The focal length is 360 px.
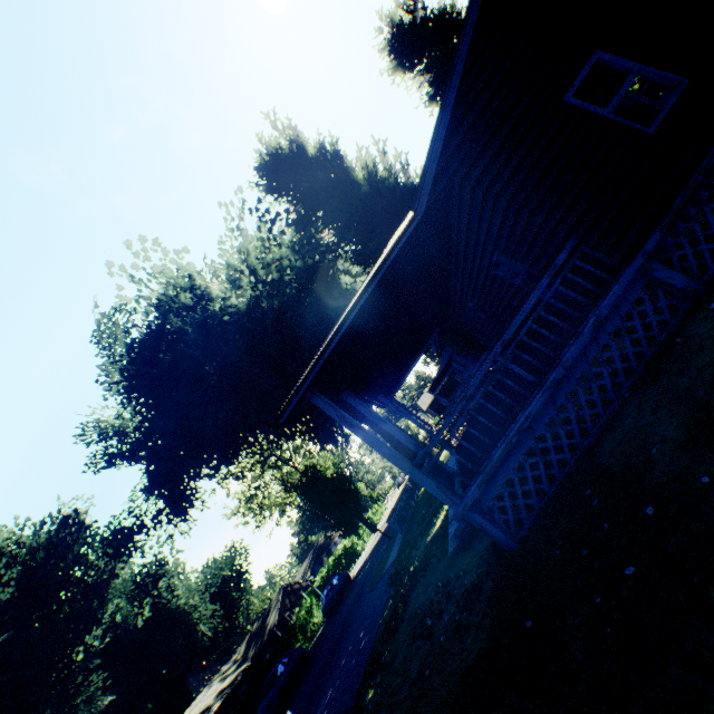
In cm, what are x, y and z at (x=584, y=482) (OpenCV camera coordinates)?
(321, 177, 505)

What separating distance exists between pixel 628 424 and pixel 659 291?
2.36m

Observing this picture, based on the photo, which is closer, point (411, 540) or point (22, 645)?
point (411, 540)

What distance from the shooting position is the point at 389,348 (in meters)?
10.9

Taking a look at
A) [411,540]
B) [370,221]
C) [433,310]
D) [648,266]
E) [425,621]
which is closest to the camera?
[648,266]

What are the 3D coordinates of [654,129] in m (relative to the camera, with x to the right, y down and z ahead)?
(4.96, -3.79, 5.96)

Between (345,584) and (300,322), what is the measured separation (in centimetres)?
2407

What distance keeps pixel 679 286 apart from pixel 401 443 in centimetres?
2736

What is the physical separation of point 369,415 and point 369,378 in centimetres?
208

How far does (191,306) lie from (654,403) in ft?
88.5

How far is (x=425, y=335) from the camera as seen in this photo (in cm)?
1521

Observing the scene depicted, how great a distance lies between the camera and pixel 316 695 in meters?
13.4

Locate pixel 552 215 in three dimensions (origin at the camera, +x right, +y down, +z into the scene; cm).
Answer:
(340, -245, 621)

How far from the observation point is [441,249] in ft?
30.1

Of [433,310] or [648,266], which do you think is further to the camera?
[433,310]

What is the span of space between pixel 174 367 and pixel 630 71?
23908 mm

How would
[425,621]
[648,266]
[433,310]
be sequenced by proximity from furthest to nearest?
[433,310]
[425,621]
[648,266]

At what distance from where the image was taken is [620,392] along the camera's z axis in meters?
5.73

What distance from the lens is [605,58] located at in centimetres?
629

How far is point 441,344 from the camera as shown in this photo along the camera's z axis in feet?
73.9

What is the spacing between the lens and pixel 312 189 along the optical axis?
2077 centimetres

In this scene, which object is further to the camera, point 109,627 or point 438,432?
point 109,627

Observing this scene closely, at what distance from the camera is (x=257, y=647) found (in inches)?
1519
